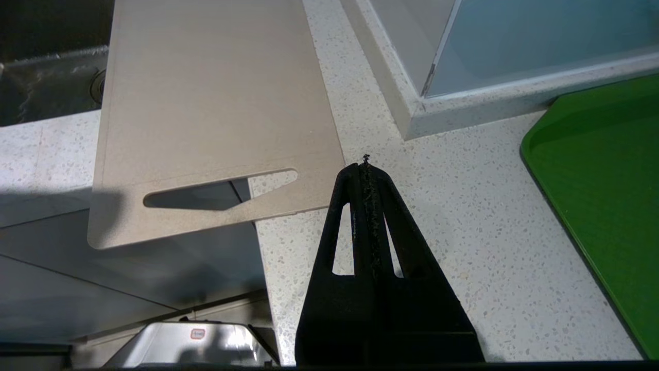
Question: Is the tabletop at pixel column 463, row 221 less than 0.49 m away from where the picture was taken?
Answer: Yes

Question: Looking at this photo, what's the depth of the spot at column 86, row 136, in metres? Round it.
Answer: 0.35 m

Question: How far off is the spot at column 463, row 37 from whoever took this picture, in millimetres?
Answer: 261 mm

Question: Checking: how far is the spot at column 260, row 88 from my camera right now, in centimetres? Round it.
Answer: 37 cm

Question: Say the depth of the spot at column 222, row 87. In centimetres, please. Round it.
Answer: 37 cm

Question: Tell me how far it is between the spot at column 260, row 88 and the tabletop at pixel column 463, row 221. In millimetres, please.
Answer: 254 mm

